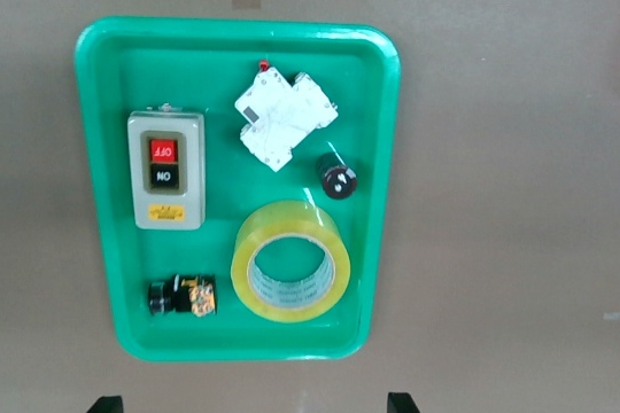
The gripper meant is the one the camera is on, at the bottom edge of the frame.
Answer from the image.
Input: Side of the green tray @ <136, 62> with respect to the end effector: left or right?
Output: left
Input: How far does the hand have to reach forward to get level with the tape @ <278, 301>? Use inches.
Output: 10.8 inches
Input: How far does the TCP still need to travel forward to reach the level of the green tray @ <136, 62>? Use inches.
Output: 9.0 inches
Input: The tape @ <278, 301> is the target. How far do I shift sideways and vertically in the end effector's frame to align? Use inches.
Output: right: 0.1 inches / down: 1.1 inches
